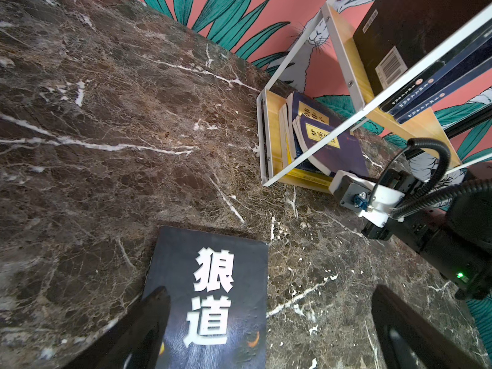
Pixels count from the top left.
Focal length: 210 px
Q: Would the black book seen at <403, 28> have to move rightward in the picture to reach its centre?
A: no
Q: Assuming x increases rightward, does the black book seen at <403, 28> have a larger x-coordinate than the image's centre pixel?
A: yes
